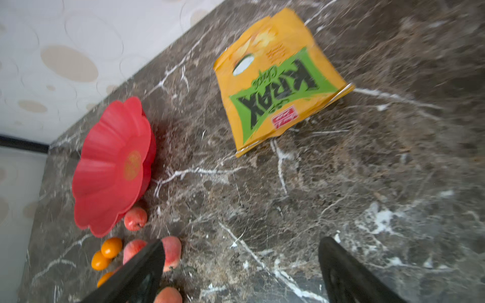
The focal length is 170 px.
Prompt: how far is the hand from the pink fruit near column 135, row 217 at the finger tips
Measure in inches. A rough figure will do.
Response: 11 inches.

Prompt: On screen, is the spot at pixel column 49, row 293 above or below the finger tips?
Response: The spot at pixel column 49, row 293 appears below the finger tips in the picture.

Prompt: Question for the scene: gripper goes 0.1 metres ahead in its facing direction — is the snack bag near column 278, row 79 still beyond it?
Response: yes

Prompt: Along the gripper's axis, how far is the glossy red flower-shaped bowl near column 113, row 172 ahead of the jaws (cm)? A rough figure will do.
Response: Looks like 27 centimetres.

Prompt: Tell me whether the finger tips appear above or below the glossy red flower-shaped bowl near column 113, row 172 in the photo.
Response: In the photo, the finger tips are below the glossy red flower-shaped bowl near column 113, row 172.

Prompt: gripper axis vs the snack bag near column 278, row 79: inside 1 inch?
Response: no

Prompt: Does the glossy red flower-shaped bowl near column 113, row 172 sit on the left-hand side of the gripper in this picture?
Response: yes

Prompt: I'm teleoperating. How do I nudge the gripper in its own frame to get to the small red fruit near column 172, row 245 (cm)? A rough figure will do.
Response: In the tool frame, the offset from the fingertips to the small red fruit near column 172, row 245 is 10 centimetres to the left, 14 centimetres down and 10 centimetres forward.

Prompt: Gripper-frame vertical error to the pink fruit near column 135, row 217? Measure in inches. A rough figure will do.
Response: The TCP, moving up or down in gripper coordinates to center on the pink fruit near column 135, row 217, needs to go 5 inches down.

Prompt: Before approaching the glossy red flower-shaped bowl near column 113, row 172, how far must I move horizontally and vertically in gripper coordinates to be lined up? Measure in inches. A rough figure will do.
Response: It's 12 inches to the left and 5 inches down.

